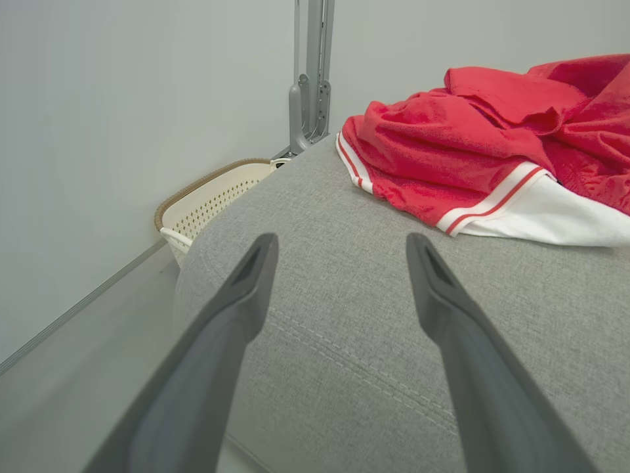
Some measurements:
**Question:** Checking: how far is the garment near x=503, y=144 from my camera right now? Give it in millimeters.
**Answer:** 224 millimeters

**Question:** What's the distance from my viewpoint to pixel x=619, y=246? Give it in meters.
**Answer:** 0.231 meters

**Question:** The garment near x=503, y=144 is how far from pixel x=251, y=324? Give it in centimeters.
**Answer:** 22.8 centimeters

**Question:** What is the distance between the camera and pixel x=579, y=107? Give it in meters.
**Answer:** 0.256 meters

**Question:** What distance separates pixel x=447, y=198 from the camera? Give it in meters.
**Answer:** 0.262 meters

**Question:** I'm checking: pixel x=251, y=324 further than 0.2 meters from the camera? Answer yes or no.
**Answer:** No

